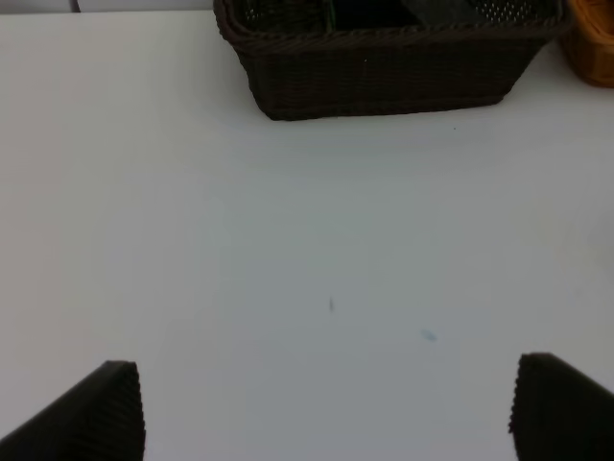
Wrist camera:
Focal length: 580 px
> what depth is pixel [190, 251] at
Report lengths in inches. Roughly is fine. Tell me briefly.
Looks like 18 in.
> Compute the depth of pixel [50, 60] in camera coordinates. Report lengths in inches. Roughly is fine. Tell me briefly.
Close to 22 in.
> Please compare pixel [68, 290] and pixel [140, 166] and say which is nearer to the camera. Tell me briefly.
Pixel [68, 290] is closest.
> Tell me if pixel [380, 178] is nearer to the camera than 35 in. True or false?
true
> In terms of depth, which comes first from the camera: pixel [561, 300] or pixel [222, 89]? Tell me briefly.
pixel [561, 300]
